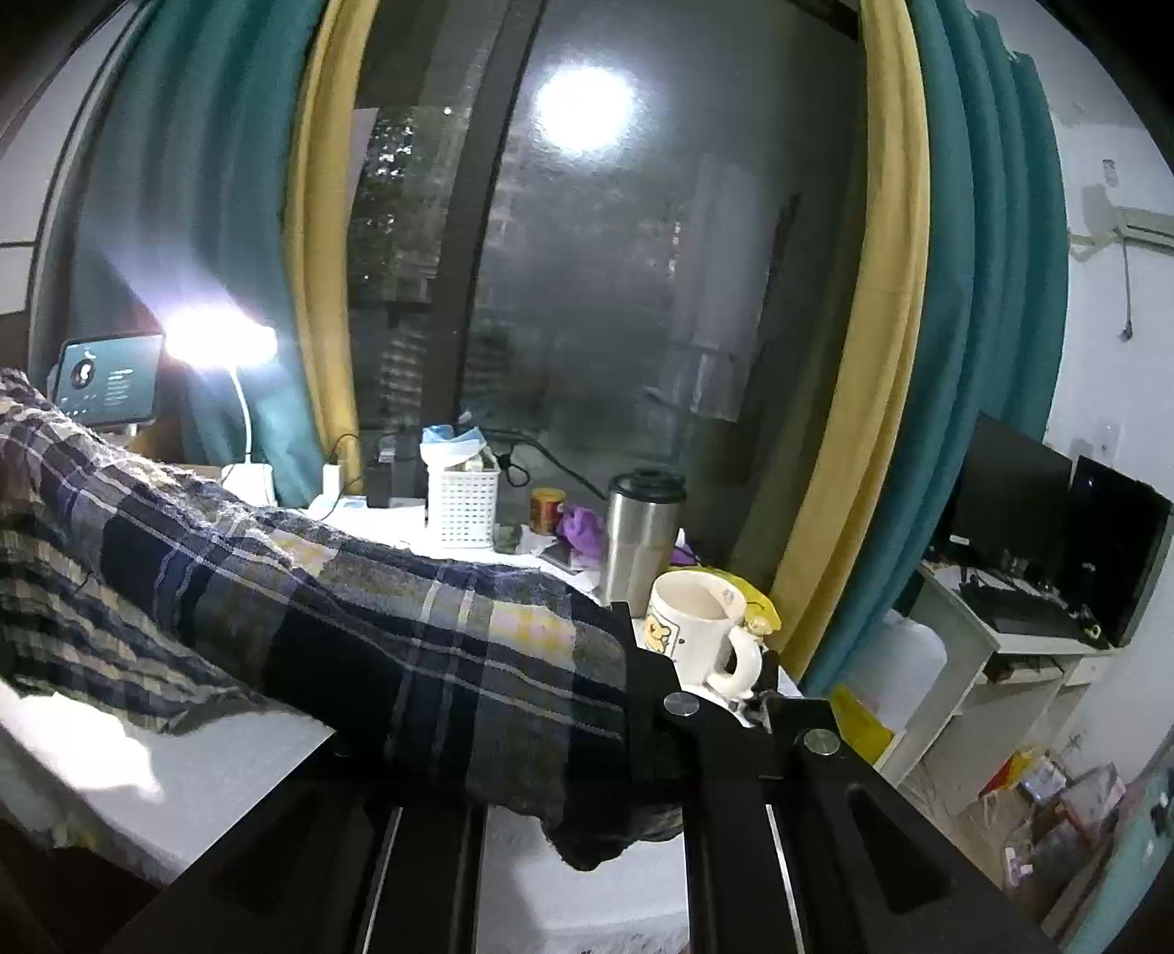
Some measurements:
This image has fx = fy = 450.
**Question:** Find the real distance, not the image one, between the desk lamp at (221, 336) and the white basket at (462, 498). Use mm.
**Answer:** It's about 407 millimetres.

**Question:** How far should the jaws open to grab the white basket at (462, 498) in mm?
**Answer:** 95 millimetres or so.

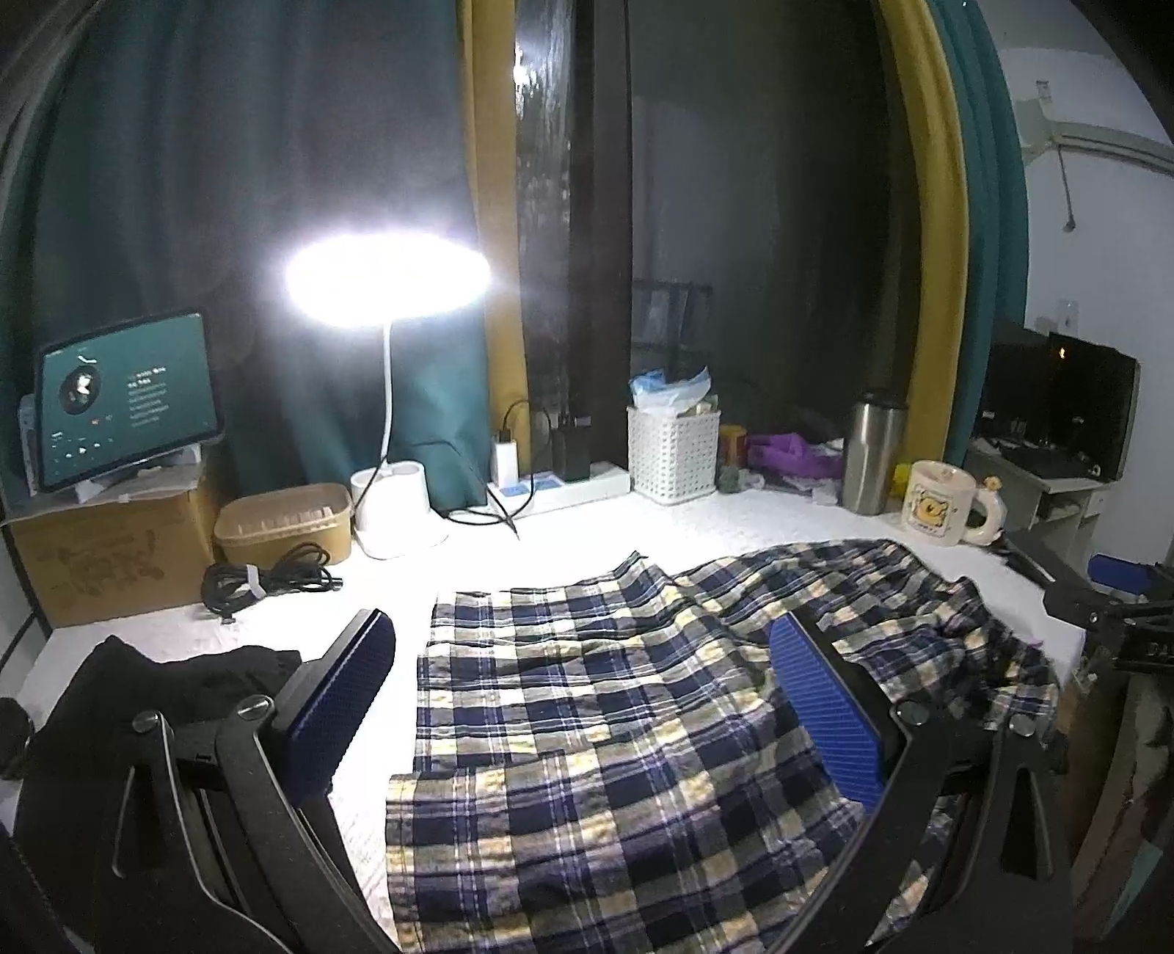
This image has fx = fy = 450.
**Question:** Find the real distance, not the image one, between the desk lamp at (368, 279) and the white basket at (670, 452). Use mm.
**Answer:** It's about 395 millimetres.

